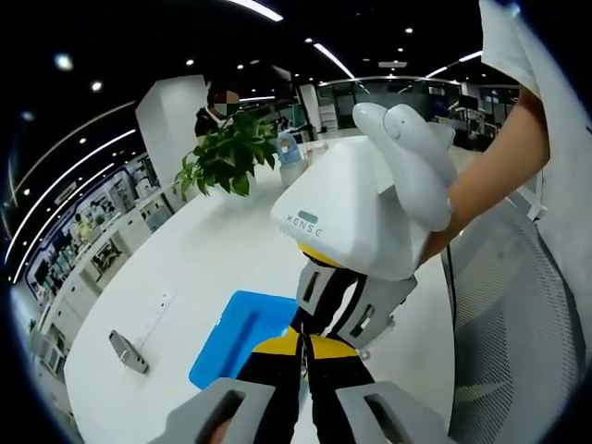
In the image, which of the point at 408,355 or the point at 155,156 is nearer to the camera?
the point at 408,355

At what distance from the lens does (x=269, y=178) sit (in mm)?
911

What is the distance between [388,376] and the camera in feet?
0.61

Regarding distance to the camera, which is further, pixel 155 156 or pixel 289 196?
pixel 155 156

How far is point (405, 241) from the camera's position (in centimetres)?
7.4

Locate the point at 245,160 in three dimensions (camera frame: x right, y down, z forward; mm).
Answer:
(-193, -248, 564)

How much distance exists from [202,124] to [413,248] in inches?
57.99

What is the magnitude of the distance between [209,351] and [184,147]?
2.94m

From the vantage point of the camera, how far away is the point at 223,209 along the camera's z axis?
0.74 metres

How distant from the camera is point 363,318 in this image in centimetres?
12.6

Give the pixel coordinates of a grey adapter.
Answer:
(125, 352)

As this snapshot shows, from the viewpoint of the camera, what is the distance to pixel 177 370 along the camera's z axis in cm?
23.4

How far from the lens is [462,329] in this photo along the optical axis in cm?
20.4

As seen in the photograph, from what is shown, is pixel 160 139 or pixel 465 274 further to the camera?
pixel 160 139

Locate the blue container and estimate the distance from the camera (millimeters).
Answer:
(242, 335), 278 millimeters

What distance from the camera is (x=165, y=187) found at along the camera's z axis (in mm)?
2258

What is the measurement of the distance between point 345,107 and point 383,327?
19.536 ft

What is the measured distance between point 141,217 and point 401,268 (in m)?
2.64

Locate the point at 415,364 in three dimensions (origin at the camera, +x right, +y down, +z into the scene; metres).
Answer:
(0.143, 0.165, 0.186)
